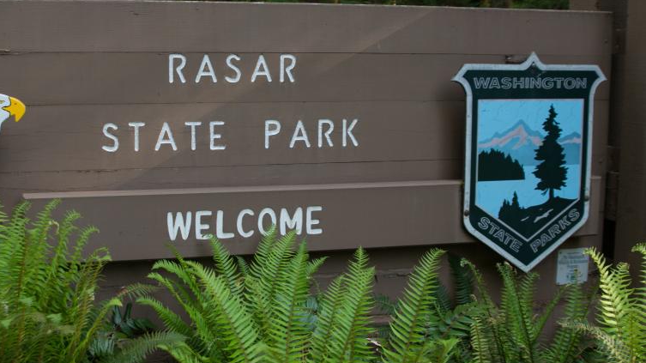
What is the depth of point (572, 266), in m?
3.50
